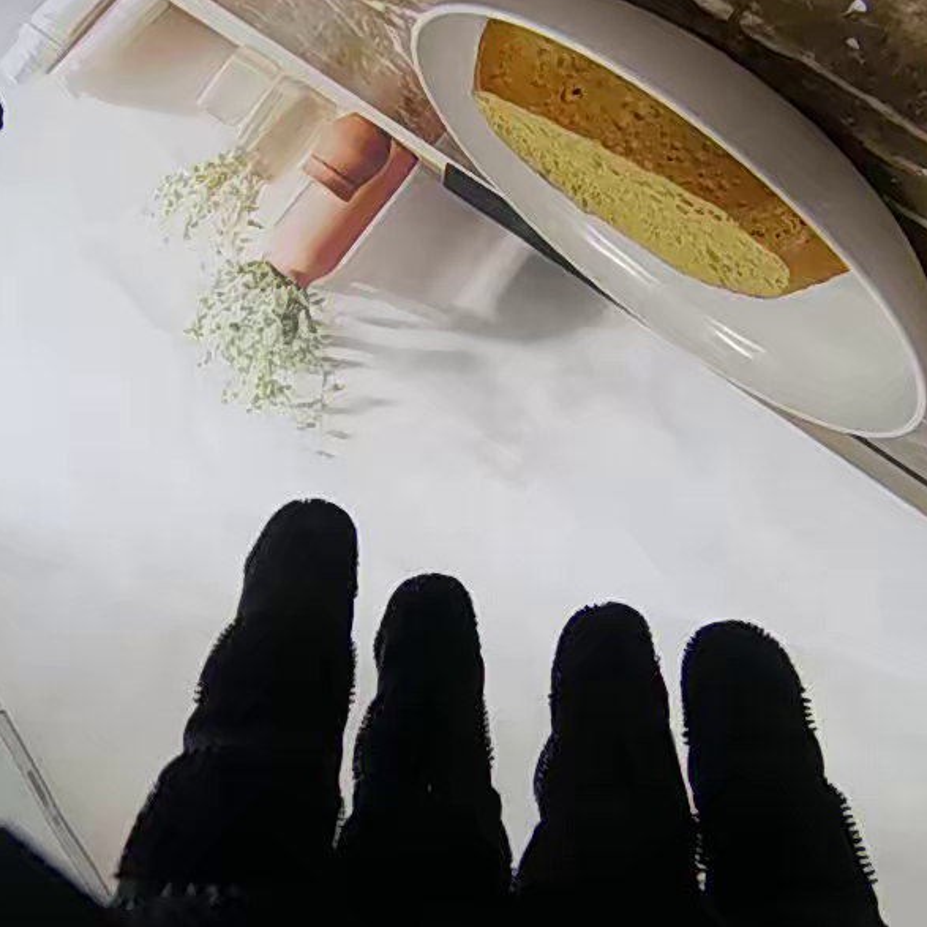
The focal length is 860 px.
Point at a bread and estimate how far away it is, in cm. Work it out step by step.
Location: (643, 169)
Endpoints: (478, 57), (810, 285)
Apparent span = sqrt((810 - 478)^2 + (285 - 57)^2) = 403 px
True span: about 14.7 cm
Distance from the camera = focal length * true span / apparent span = 860 * 14.7 / 403 = 31.4 cm
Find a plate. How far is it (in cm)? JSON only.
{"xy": [833, 348], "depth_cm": 33.4}
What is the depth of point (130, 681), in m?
0.750
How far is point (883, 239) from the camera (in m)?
0.248
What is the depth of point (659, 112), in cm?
26.9
